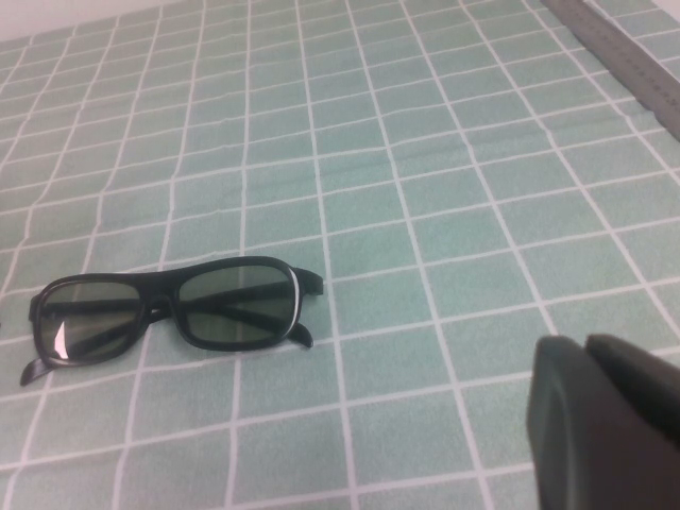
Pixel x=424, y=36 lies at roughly 556mm from the camera.
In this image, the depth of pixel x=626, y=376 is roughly 98mm.
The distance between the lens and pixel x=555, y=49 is 494mm.
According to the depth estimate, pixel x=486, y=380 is 281mm from the camera.
